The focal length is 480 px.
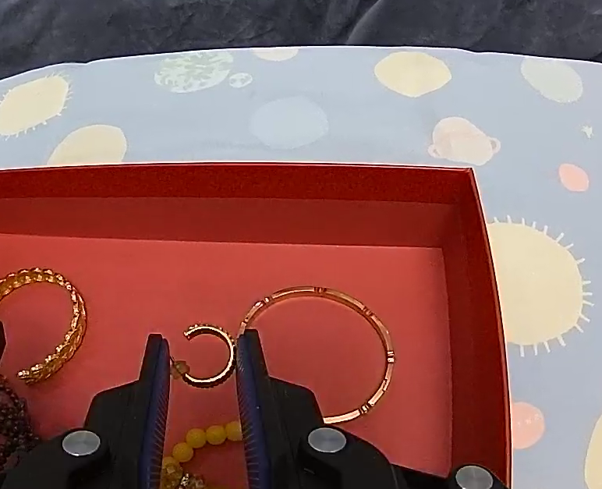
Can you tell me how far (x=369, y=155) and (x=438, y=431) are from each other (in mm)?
137

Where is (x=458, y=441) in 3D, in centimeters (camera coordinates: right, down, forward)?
(5.8, 6.8, 15.4)

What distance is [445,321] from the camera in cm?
18.7

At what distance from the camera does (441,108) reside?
259 millimetres

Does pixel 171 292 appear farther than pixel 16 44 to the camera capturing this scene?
No

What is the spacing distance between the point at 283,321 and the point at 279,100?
13.5cm

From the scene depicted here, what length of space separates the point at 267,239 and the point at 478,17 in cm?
62.9

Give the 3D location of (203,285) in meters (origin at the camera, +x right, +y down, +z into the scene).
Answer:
(-0.041, 0.017, 0.200)

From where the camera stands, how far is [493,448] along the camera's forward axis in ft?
0.402

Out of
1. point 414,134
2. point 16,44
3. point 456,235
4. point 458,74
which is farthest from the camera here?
point 16,44

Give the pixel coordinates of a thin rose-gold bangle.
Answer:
[327, 355]

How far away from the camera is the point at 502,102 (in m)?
0.261

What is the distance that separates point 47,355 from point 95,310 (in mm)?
29

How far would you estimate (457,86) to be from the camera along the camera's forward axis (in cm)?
26.8

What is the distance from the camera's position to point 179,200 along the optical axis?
0.190m

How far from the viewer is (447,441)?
16.1cm

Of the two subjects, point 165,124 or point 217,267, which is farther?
point 165,124

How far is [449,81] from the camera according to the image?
271 millimetres
